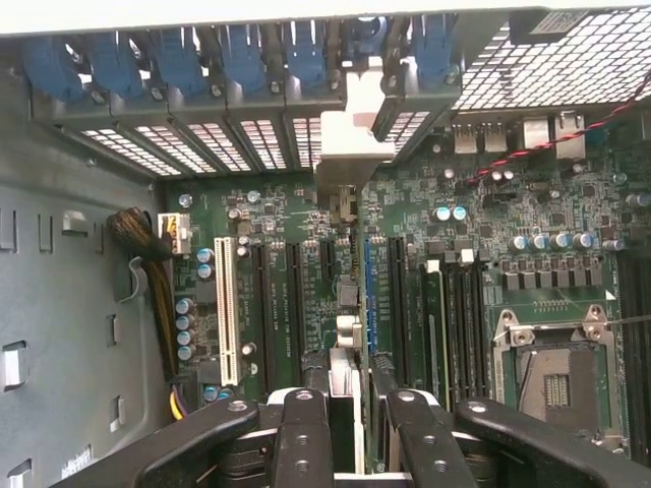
The camera depth at the processor socket at column 554, row 377 is 24.3 cm.
The z-distance from the camera to the gpu at column 348, row 337 is 14.2 cm.
The surface at column 372, row 75 lies at roughly 13.9 cm from the camera.
The range from the camera to the surface at column 532, row 316 is 24.6 cm.
The surface at column 123, row 58 appears at a camera distance of 12.3 cm.
Subtracting the depth of the surface at column 504, row 428 from that of the surface at column 295, row 207 gives 15.5 cm.
The camera sees the surface at column 260, row 32 at a depth of 12.7 cm.
The camera depth at the surface at column 617, row 424 is 24.4 cm.
